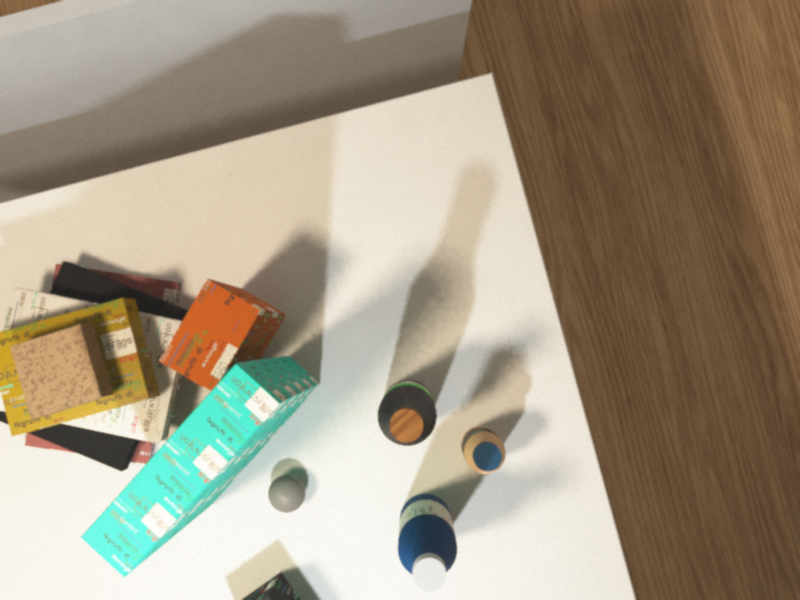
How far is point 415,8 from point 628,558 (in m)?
1.277

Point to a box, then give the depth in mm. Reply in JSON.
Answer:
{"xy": [199, 460], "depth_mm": 691}

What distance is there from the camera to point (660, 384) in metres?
1.820

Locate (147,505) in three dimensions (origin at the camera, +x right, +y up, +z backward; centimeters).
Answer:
(-20.7, -16.8, -69.0)

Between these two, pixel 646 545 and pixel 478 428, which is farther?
pixel 646 545

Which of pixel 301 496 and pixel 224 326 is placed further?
pixel 301 496

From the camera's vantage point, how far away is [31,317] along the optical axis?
93.6 cm

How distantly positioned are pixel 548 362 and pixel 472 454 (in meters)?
0.159

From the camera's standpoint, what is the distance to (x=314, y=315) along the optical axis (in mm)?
992

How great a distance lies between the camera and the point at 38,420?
0.891m

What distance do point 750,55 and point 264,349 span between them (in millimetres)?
1404

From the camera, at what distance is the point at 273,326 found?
3.119ft

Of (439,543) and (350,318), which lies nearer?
(439,543)

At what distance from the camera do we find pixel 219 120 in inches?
50.57

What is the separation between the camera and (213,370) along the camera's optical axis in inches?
32.52

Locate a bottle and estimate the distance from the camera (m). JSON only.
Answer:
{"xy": [483, 450], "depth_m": 0.883}

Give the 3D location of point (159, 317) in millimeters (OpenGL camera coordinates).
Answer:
(-267, -19, -935)

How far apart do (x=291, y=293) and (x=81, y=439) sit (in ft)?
0.946

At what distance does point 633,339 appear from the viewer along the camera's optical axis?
1.826 meters
